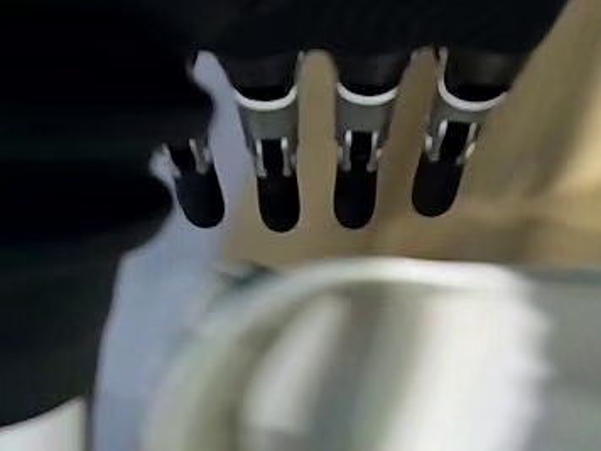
**How far would I have to move to get from pixel [14, 440] to pixel [324, 36] in a straight line (metres)? Roughly is fine.**
0.06

**How far would I have to move to get from pixel [407, 277] to pixel [471, 367] in a straight line (metres)? Roughly is fine.**
0.03

**How far would I have to move to get from pixel [397, 71] to pixel [498, 387] in a straight line (metres)? Roughly is fine.**
0.07

**From the camera's point of view, is pixel [14, 440] or pixel [324, 375] farther away?**
pixel [324, 375]

